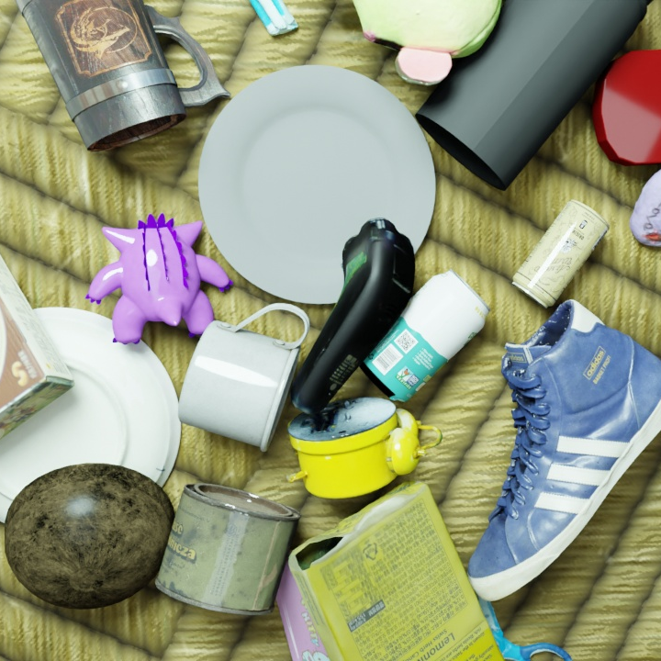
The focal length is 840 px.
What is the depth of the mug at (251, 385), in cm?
61.9
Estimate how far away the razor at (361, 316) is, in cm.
61.8
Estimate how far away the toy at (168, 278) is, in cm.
62.0
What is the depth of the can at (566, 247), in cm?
65.4
